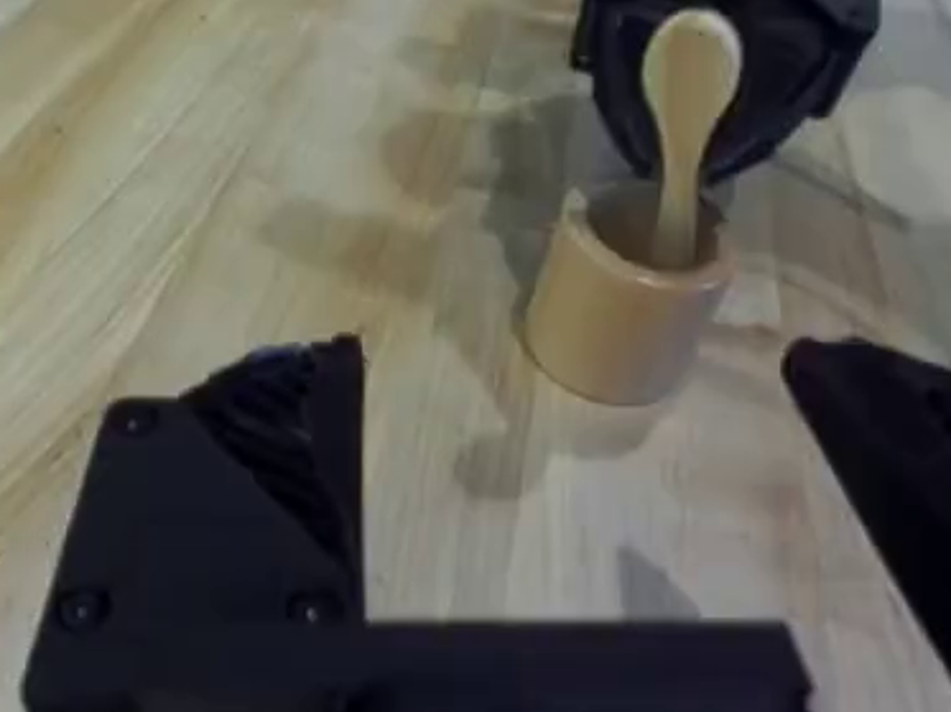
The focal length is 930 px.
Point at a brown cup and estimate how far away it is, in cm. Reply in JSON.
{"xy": [618, 315], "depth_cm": 29.5}
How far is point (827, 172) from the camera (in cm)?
44.1
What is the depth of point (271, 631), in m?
0.102
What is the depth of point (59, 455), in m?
0.282
